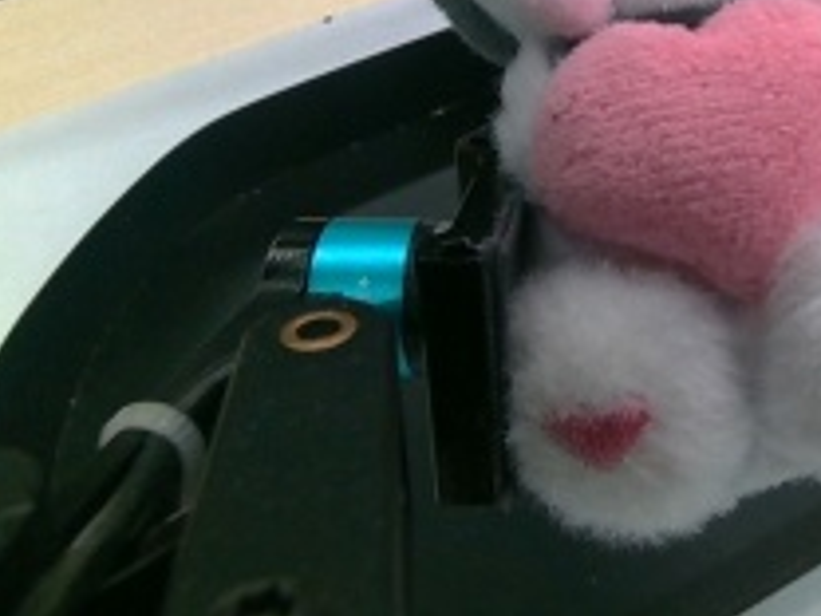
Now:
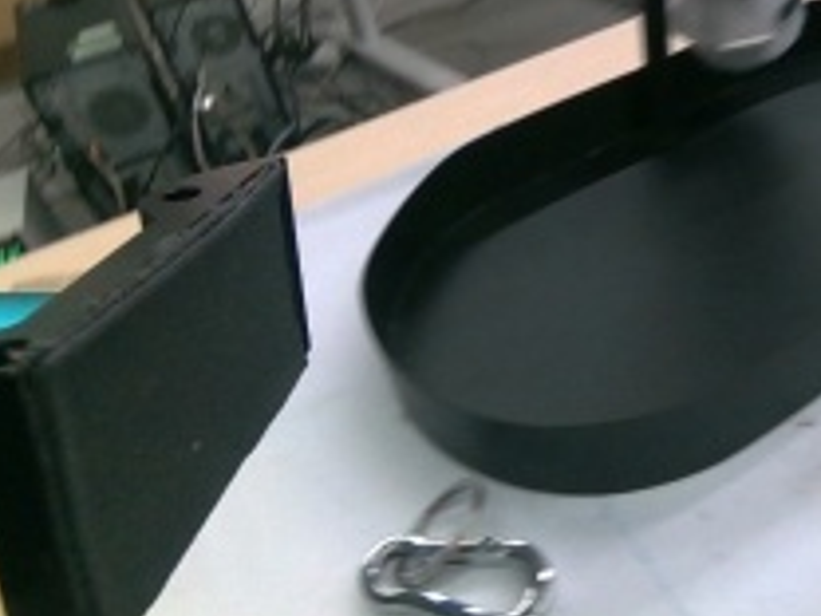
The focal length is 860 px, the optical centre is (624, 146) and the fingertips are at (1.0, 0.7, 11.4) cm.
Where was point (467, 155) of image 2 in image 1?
[206, 141]
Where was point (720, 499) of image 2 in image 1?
out of view
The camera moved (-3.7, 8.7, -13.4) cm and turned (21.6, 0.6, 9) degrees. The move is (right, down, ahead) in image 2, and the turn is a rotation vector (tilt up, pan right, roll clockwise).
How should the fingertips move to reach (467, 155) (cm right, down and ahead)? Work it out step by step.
Same point in image 1: (206, 141)
Lens distortion: small
Without the rotation = (206, 141) rotated by (-21.6, -0.6, -9) degrees = (189, 556)
Shift in y = 556 - 155 = 401 px
Pixels from centre = 556 - 146 = 410 px
Depth = (focal length × move down - pixels from centre × move ahead) / shift = (860 × 8.7 - 410 × (-13.4)) / 401 = (7482 - (-5494)) / 401 = 12976 / 401 = 32.4 cm
Right of the camera = (x - centre x) × depth / focal length = (467 - 624) × 32.4 / 860 = -5.9 cm
Down from the camera = (y - centre y) × depth / focal length = (155 - 146) × 32.4 / 860 = 0.3 cm
Offset = (right, down, depth) - fingertips = (-5.9, 0.3, 32.4) - (1.0, 0.7, 11.4) = (-6.9, -0.4, 21.0) cm
Between the fingers? no
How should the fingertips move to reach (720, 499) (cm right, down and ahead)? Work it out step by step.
Same point in image 1: out of view, so can't triangulate
Estimated depth ≈ 23.0 cm
Right of the camera = (x - centre x) × depth / focal length = (720 - 624) × 23.0 / 860 = 2.6 cm
Down from the camera = (y - centre y) × depth / focal length = (499 - 146) × 23.0 / 860 = 9.4 cm
Offset = (right, down, depth) - fingertips = (2.6, 9.4, 23.0) - (1.0, 0.7, 11.4) = (1.6, 8.7, 11.6) cm
Between the fingers? no
